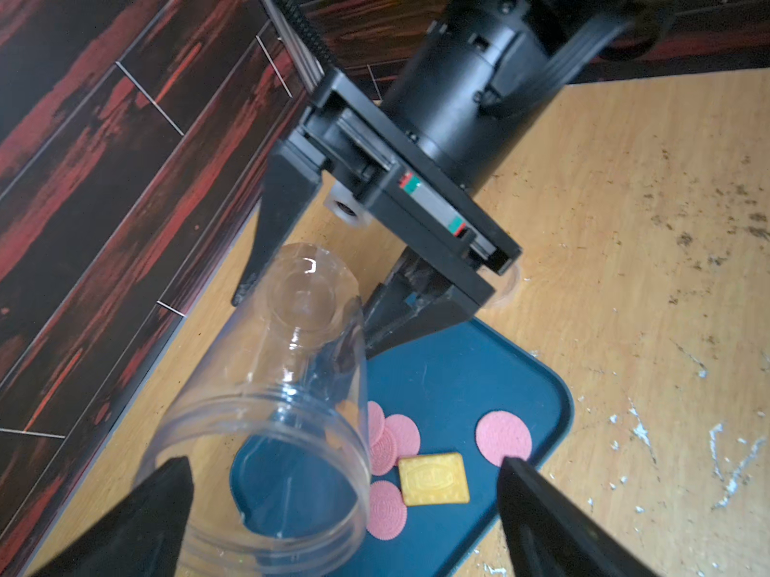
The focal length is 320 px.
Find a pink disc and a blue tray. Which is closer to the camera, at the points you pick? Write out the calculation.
Pink disc: pixel (502, 433), depth: about 27.2 cm
Blue tray: pixel (460, 373), depth: about 30.9 cm
Comparison: 27.2 < 30.9
Closer: pink disc
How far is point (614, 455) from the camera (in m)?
0.24
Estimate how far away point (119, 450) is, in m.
0.47
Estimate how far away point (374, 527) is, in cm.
28.1
